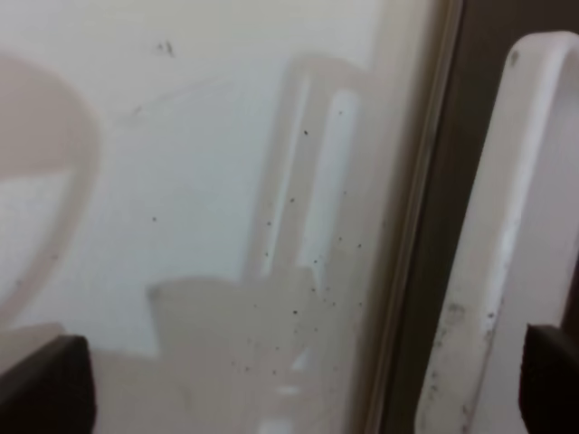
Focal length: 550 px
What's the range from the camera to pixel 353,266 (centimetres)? Approximately 15.9 cm.
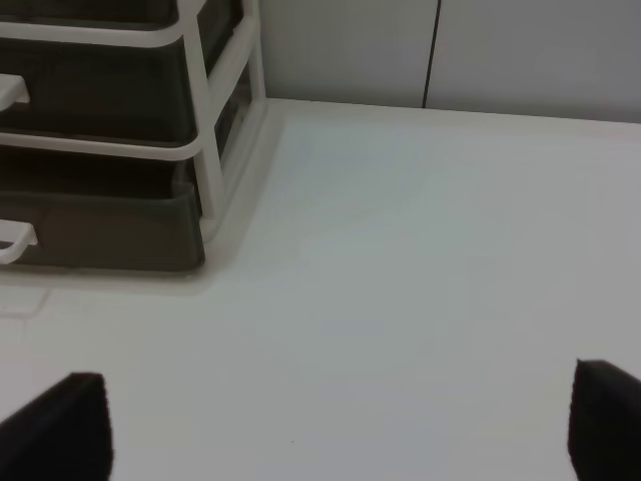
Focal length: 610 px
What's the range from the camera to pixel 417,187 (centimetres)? Approximately 58.6 cm.
